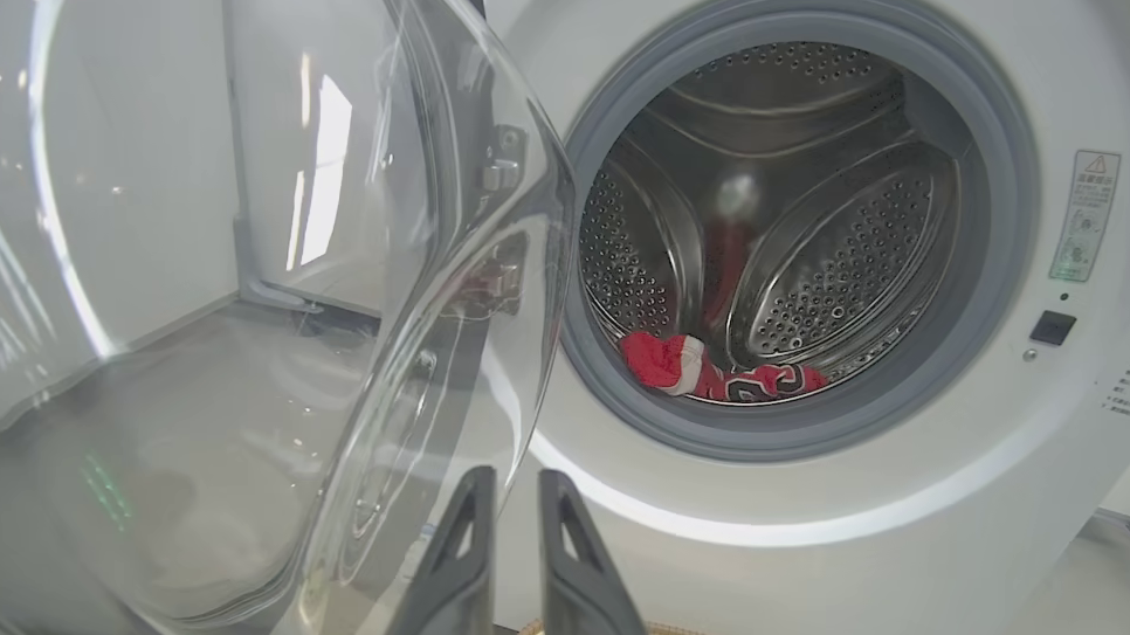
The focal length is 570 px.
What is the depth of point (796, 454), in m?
0.454
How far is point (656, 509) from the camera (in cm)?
51.0
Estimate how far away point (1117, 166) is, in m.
0.318
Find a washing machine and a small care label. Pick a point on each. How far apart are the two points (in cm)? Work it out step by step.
Washing machine: at (960, 153), depth: about 34.7 cm
Small care label: at (1095, 165), depth: about 32.2 cm
Gap across the image: about 6.9 cm
Depth gap = 34.7 - 32.2 = 2.5 cm
Straight-line distance = sqrt(gap across the image^2 + depth gap^2) = sqrt(6.9^2 + 2.5^2) = 7.3 cm
